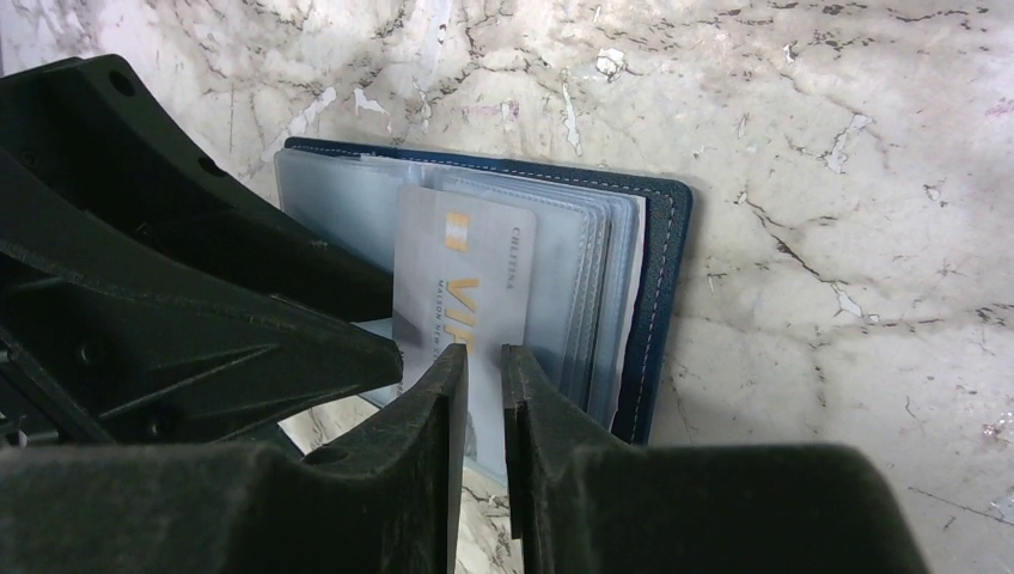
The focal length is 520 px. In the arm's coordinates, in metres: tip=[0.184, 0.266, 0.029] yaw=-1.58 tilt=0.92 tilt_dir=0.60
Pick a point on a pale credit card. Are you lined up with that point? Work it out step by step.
Pale credit card: at (466, 236)
Where the gripper would land if lowered straight down: (526, 340)
Gap right in the picture ≈ -0.011 m
Gap up in the picture ≈ 0.033 m
Picture right, in the arm's axes = (cos(yaw), sin(yaw)) = (cos(-1.58), sin(-1.58)) = (-0.009, -1.000)
Picture up, in the arm's axes = (-sin(yaw), cos(yaw)) = (1.000, -0.009)
Move = gap right · picture right + gap up · picture up = -0.011 · (-0.009, -1.000) + 0.033 · (1.000, -0.009) = (0.033, 0.011) m
Target = tip + move = (0.184, 0.266) + (0.033, 0.011) = (0.217, 0.277) m
Length of the move = √(0.033² + 0.011²) = 0.035 m
Lined up (within 0.02 m)? 0.035 ≥ 0.02, so no
